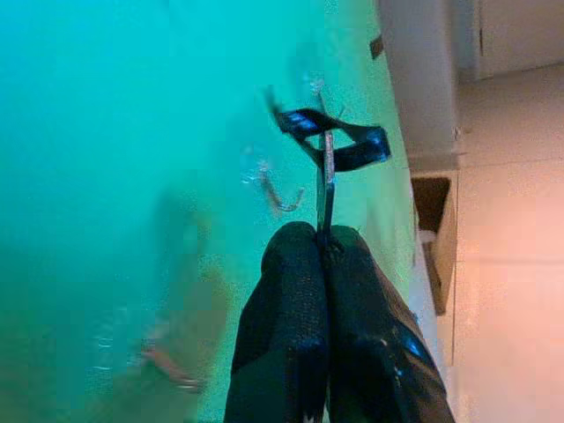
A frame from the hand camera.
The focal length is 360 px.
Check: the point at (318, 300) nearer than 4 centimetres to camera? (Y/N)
N
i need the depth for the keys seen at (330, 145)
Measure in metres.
0.096 metres
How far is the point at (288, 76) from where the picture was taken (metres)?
0.185 metres
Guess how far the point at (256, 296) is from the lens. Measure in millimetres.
71 millimetres
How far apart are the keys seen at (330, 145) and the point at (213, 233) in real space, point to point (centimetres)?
5.4 centimetres
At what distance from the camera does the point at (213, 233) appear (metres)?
0.126 metres
